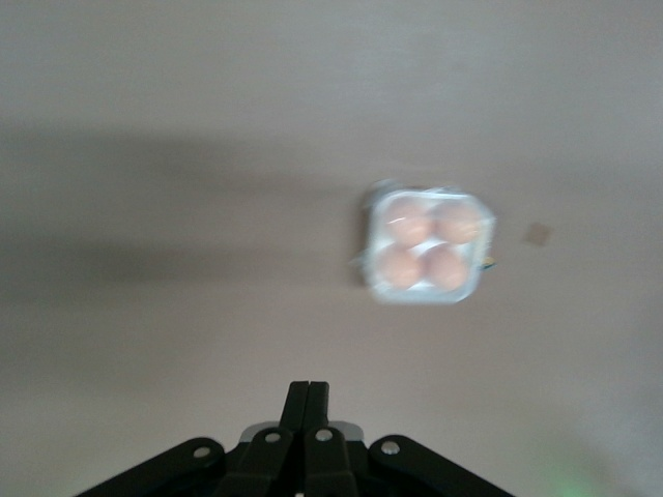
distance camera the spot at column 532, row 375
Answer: 51.9 centimeters.
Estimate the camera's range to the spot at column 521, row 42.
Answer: 36.3 centimeters.
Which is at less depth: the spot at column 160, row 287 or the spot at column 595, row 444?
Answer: The spot at column 160, row 287.
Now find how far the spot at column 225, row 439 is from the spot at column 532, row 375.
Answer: 39.4 centimeters.
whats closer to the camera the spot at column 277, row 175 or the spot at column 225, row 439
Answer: The spot at column 277, row 175.
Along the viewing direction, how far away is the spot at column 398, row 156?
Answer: 38.3 centimeters.
